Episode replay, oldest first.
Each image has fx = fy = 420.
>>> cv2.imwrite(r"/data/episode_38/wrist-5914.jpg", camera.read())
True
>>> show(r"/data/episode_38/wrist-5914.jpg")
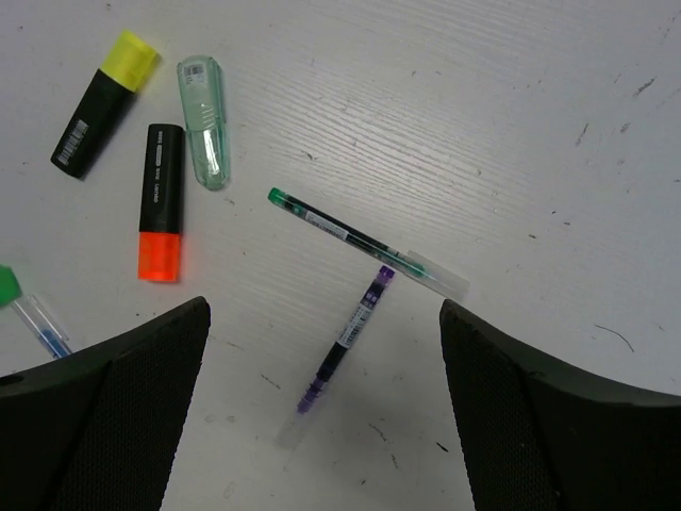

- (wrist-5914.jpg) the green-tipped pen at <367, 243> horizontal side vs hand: right
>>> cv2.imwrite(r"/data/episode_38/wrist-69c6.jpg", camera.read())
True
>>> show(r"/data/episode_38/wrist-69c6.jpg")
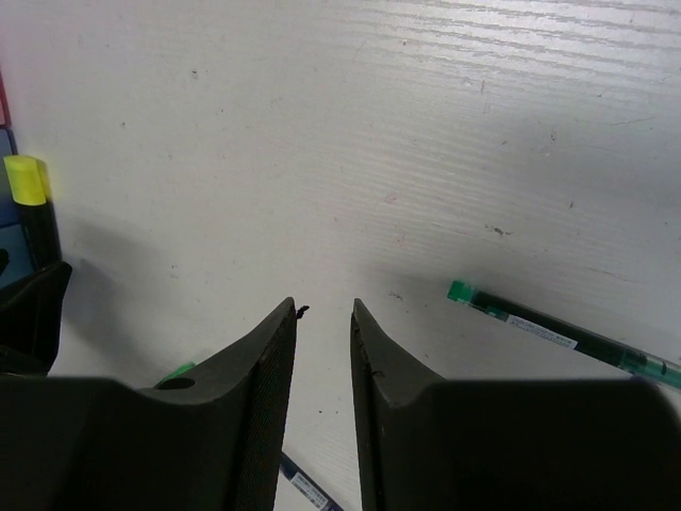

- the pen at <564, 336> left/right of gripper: right
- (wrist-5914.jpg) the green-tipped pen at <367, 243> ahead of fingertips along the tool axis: 4 inches
